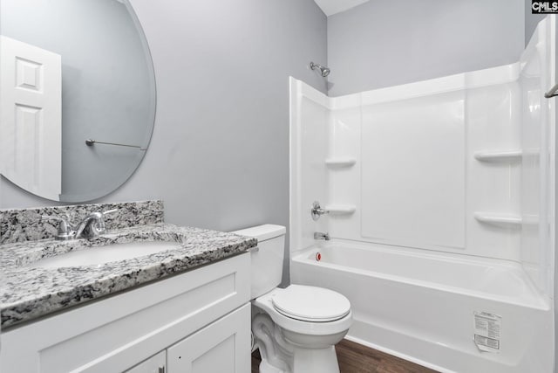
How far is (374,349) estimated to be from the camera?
67.6 inches

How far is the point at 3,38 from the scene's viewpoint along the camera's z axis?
2.61 ft

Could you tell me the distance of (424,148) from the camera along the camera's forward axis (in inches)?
83.4

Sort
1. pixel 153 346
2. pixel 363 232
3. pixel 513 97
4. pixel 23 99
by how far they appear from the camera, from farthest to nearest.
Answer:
pixel 363 232
pixel 513 97
pixel 23 99
pixel 153 346

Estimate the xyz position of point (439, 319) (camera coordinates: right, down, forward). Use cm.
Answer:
(93, 77, 152)

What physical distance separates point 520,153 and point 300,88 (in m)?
1.58

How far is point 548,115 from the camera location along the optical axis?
1.34 metres

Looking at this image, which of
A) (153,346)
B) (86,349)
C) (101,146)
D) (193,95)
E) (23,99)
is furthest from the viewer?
(193,95)

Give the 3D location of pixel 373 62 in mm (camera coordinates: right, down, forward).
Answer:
(866, -1133, 2396)

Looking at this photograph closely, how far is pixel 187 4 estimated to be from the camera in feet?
4.33

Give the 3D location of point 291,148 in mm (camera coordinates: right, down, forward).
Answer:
(101, -306, 2086)

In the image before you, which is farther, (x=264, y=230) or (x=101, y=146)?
(x=264, y=230)

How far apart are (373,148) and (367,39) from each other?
3.35 ft

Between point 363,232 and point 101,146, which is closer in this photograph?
point 101,146

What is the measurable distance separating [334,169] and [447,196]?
0.96 m

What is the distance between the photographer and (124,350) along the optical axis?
588mm

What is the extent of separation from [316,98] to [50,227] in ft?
6.74

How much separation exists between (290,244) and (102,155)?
1426mm

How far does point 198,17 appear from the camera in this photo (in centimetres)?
138

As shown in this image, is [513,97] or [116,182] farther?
[513,97]

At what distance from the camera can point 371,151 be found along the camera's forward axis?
2.36m

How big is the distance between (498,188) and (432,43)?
1.25m

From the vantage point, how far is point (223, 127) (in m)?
1.51
